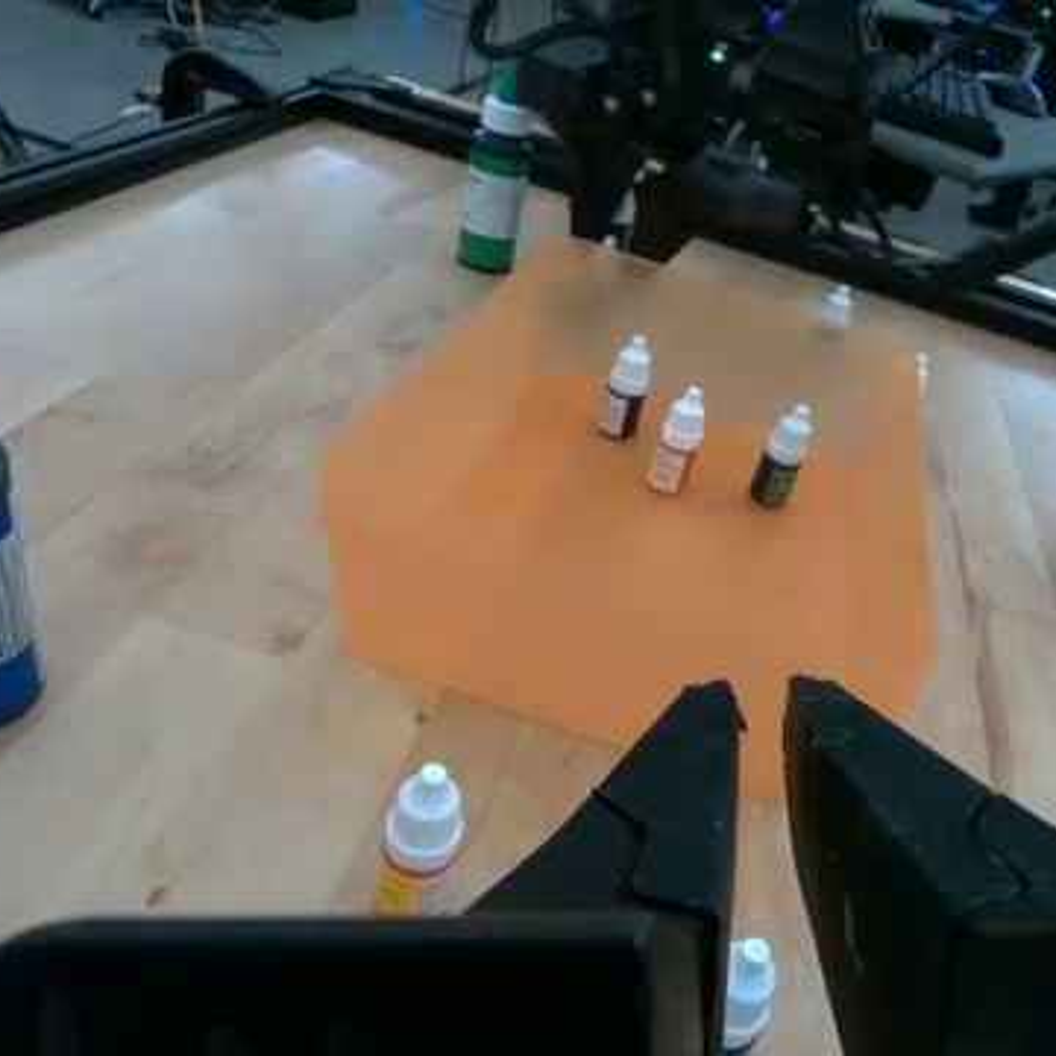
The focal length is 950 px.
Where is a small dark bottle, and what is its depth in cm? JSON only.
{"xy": [778, 470], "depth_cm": 42.9}
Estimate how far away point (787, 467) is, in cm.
42.7
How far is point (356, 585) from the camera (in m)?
0.28
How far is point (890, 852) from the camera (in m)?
0.07
